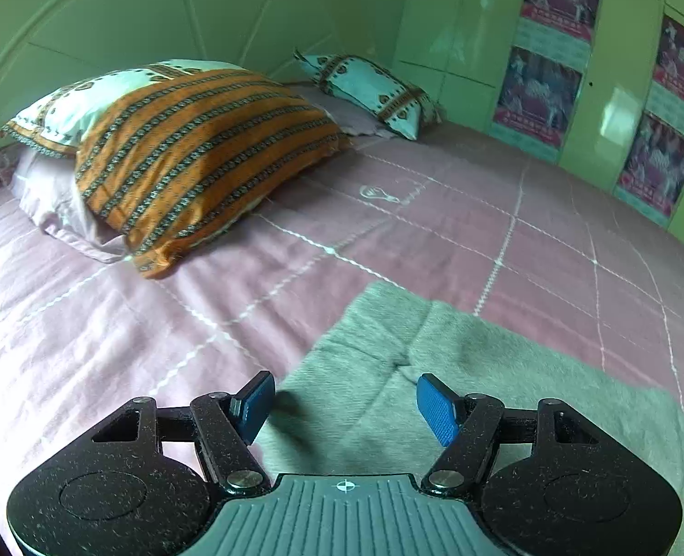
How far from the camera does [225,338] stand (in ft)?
0.740

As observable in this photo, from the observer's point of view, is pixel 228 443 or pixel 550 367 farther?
pixel 550 367

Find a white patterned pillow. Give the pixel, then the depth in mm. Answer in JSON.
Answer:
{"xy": [374, 94], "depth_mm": 753}

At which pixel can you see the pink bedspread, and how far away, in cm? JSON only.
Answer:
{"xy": [438, 228], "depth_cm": 42.5}

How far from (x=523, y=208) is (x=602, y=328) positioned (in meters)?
0.289

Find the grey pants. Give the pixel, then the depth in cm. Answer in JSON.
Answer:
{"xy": [461, 370], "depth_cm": 18.1}

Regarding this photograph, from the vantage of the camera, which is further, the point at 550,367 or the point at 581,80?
the point at 581,80

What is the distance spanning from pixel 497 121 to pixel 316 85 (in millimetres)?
1173

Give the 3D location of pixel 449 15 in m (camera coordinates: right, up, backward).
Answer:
(0.557, 1.396, -1.365)

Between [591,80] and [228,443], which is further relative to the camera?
[591,80]

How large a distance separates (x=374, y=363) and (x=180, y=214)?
8.93 inches

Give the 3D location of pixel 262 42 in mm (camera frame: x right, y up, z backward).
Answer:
(-234, 697, -827)

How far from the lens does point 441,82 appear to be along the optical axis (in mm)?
1592

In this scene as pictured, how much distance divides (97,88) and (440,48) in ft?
5.805

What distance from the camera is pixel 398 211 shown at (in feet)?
1.451

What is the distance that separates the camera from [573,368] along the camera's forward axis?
231mm

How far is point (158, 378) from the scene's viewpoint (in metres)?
0.189

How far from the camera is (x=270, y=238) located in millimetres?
341

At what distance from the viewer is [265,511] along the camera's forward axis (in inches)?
1.98

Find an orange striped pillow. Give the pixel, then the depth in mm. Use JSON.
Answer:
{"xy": [199, 163], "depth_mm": 301}

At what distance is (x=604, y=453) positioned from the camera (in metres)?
0.055
